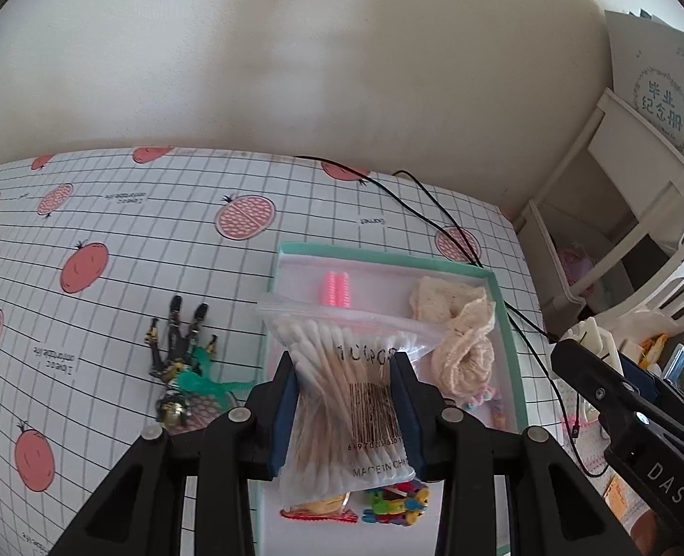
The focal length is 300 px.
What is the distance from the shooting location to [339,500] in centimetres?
15.6

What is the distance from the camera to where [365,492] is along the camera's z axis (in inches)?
7.14

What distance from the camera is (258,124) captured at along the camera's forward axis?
1.316ft

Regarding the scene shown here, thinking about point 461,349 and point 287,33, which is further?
point 287,33

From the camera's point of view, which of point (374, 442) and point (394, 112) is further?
point (394, 112)

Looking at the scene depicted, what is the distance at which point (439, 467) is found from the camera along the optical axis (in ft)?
0.204

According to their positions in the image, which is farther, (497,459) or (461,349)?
(461,349)

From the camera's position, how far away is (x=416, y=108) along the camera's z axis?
37.3 centimetres

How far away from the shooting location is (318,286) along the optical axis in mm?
271

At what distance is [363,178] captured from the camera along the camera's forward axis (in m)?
0.383

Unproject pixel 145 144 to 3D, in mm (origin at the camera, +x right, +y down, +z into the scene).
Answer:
(-351, -244, 404)

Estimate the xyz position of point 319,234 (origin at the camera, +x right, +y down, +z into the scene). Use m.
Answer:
(-0.024, -0.047, 0.313)

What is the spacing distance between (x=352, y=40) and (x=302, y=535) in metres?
0.523

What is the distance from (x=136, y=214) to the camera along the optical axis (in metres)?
0.280

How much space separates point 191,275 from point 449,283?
25.2 cm

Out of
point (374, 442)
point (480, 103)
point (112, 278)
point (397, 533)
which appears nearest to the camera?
point (374, 442)

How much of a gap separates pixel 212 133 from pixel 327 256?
12.71 inches

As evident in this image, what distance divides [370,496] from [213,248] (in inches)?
10.46

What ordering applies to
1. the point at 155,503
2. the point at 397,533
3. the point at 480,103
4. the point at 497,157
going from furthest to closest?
the point at 497,157 → the point at 480,103 → the point at 397,533 → the point at 155,503

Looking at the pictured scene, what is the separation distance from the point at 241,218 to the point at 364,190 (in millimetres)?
160

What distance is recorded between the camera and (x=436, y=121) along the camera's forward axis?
0.386 m

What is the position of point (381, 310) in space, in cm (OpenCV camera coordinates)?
(3.7, 3.0, 26.9)

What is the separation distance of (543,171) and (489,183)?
4.46 inches
